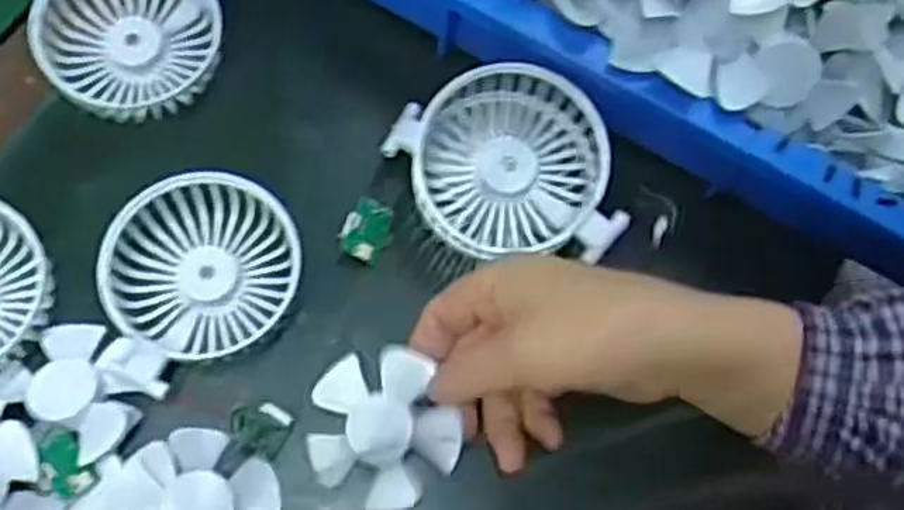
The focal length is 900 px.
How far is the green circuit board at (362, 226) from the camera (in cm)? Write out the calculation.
Edge pixels: (381, 203), (352, 257)
Real span: about 3.1 cm
Apparent span = sqrt((381 - 352)^2 + (257 - 203)^2) = 61 px
Depth = focal length * real span / apparent span = 900 * 3.1 / 61 = 45.7 cm
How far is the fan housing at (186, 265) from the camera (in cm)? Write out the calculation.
Edge pixels: (95, 265), (301, 265)
Real span: about 9.7 cm
Apparent span = 301 - 95 = 206 px
Depth = focal length * real span / apparent span = 900 * 9.7 / 206 = 42.4 cm
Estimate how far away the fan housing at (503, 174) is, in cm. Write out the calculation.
Edge pixels: (379, 150), (610, 150)
Real span: about 11.2 cm
Apparent span = 610 - 379 = 231 px
Depth = focal length * real span / apparent span = 900 * 11.2 / 231 = 43.6 cm
